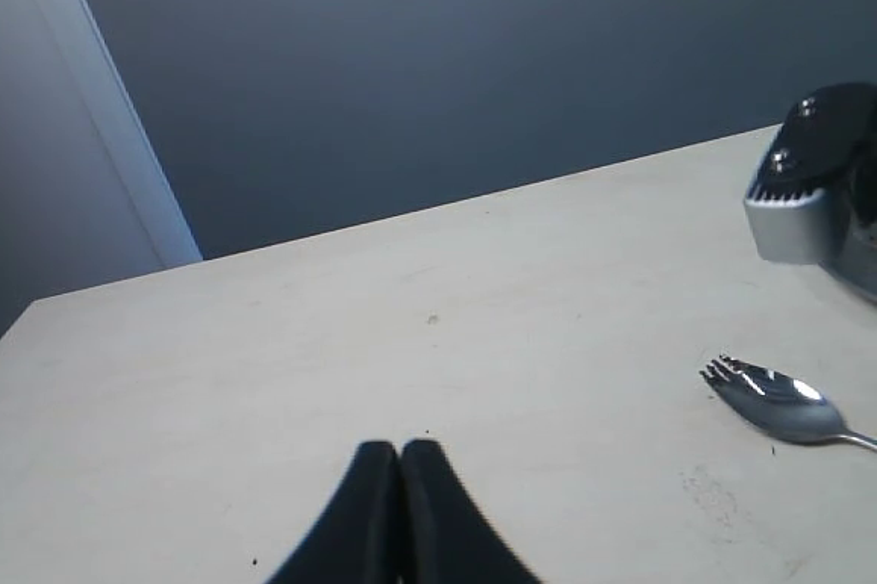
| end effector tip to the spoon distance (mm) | 317 |
